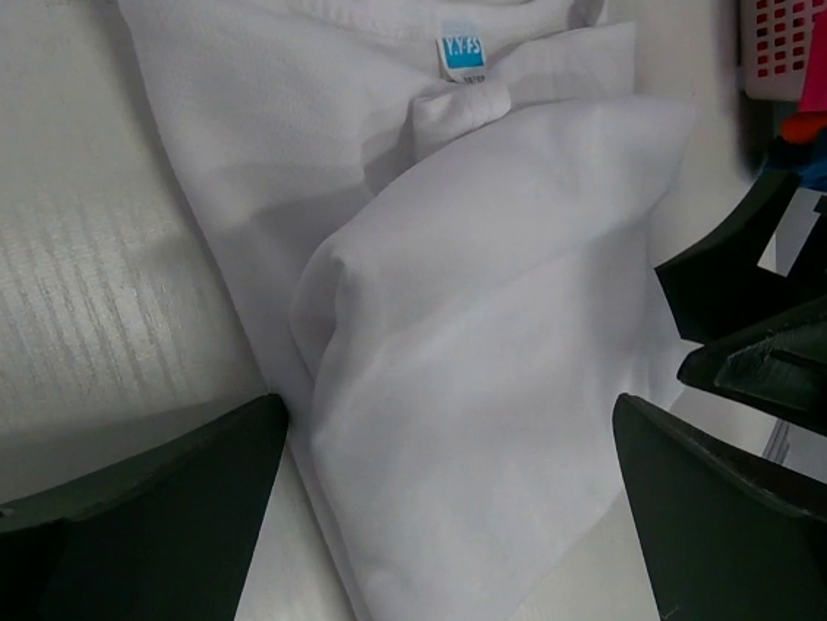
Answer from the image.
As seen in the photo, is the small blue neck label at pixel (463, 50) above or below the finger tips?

Above.

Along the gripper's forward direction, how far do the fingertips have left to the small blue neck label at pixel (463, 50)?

About 0.122 m.

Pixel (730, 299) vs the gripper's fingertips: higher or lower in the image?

Higher.

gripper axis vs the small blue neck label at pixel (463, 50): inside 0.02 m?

no

